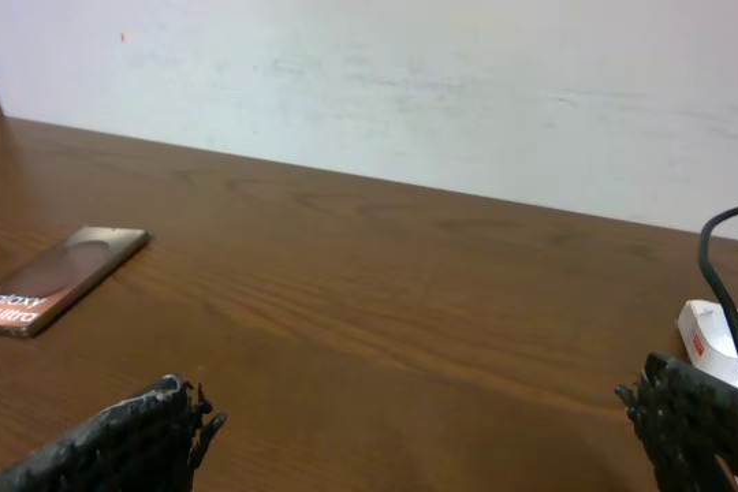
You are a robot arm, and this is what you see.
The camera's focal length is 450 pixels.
the phone left/right from fingers: 31 cm left
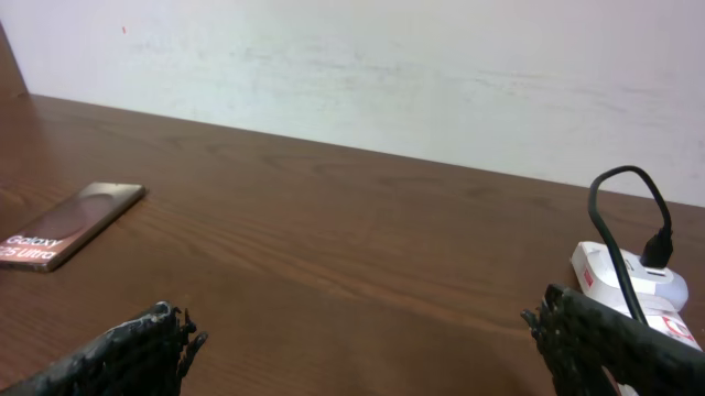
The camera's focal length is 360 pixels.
the phone left/right from fingers: 31 cm left
